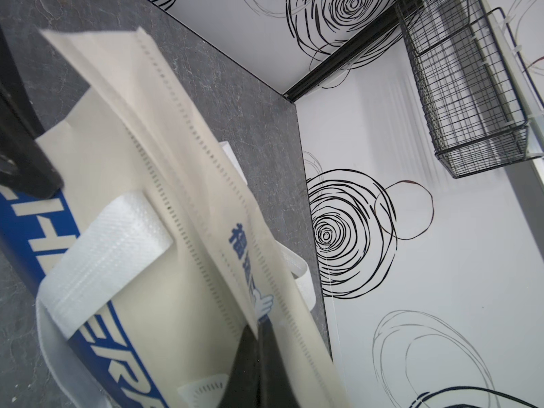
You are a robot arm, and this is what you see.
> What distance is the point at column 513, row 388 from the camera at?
Depth: 38.8 cm.
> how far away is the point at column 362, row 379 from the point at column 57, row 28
Roughly 79.8 cm.
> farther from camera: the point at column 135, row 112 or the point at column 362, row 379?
It would be the point at column 362, row 379.
